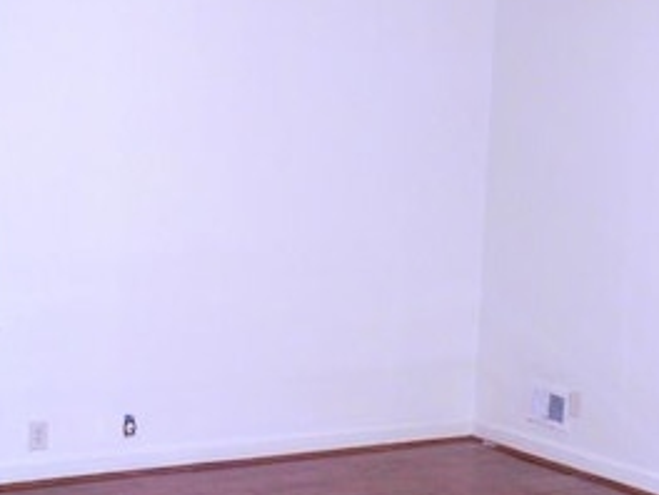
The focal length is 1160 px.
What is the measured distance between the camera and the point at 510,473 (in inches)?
221

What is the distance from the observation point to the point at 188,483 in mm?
5230

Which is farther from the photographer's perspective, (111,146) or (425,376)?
(425,376)

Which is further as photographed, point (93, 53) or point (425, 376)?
point (425, 376)

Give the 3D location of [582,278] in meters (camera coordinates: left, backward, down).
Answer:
(-1.24, -5.67, 0.16)

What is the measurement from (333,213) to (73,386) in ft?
5.08

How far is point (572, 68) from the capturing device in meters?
5.76

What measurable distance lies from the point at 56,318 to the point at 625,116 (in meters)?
2.76

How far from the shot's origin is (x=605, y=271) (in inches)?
218

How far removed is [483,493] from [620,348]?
95cm

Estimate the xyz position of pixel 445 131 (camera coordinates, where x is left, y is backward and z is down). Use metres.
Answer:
(-0.61, -6.14, -0.60)

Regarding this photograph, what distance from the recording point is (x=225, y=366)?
5574 mm

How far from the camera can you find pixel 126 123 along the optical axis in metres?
5.26

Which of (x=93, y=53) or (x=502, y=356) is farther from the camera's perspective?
(x=502, y=356)

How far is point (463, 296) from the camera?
6.27 metres

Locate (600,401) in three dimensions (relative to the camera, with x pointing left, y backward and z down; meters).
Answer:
(-1.31, -5.56, 0.74)

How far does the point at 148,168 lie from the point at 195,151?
0.82ft

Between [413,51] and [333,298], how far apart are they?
1.32 metres

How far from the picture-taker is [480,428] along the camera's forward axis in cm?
632

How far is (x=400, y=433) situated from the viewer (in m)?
6.12

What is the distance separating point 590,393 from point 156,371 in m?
2.10
